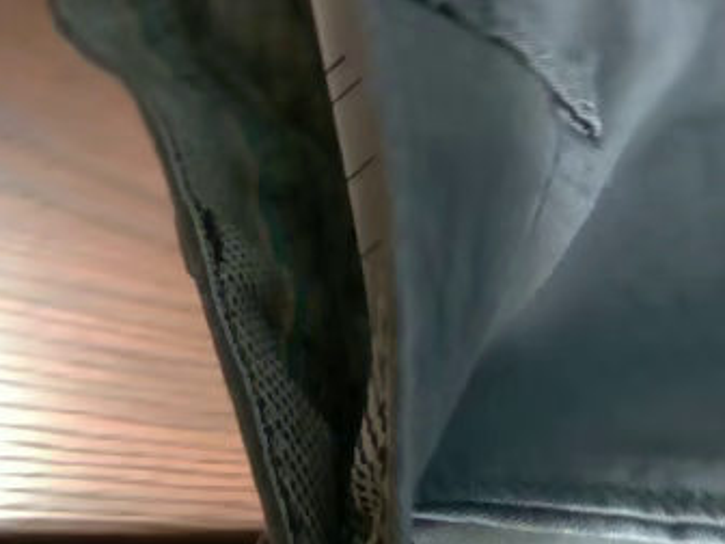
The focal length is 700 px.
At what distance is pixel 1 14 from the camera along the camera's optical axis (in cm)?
19.0

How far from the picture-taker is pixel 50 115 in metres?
0.20

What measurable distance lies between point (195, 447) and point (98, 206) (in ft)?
0.33

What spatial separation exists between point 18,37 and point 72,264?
69 millimetres

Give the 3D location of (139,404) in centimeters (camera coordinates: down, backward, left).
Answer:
(4.8, -24.7, 8.0)

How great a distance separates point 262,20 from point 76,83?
0.192 ft

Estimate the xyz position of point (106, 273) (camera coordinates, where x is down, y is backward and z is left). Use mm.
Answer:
(0, -227, 84)

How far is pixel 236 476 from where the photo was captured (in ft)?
0.92

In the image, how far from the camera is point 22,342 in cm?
21.8

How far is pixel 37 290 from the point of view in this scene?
21.6 centimetres

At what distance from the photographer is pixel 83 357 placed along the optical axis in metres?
0.23

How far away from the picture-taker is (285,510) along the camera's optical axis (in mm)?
85

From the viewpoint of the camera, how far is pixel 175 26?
0.20 meters

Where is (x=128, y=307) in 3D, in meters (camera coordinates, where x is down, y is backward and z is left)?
(0.012, -0.235, 0.080)

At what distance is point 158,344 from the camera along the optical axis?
24.5 centimetres
